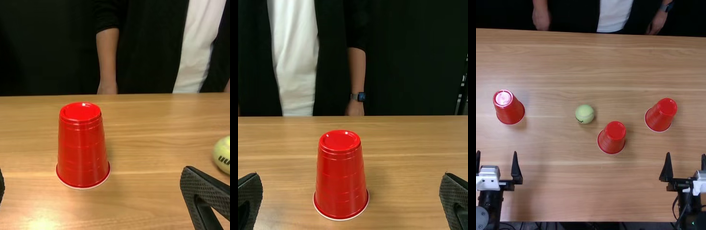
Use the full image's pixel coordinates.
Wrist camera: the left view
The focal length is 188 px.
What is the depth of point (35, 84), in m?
0.724
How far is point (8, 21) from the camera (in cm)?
63.8
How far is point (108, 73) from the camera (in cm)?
68.9
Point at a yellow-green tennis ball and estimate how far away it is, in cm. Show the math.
Location: (229, 155)
Edges: (227, 136), (227, 173)
Size in pixels = 173 - 136 = 37 px
True size: about 6.0 cm
Distance = focal length * true size / size in pixels = 188 * 6.0 / 37 = 30.5 cm
